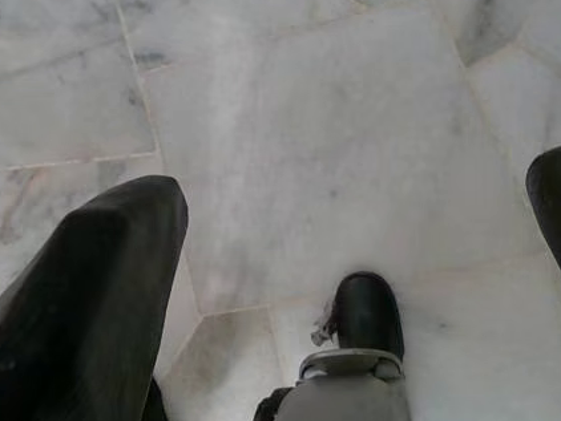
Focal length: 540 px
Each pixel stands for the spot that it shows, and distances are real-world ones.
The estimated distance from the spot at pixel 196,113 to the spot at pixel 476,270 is 38 cm.
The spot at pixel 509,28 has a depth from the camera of 59 cm.
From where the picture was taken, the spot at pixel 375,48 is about 62 cm away.
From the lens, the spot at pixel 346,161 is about 63 cm away.
